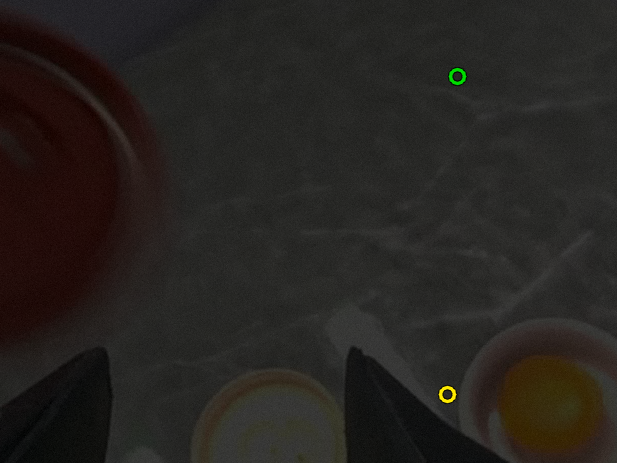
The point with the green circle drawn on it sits 72.1 centimeters from the camera.
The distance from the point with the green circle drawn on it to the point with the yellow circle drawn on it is 29.4 centimeters.
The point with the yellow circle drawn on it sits 57.4 centimeters from the camera.
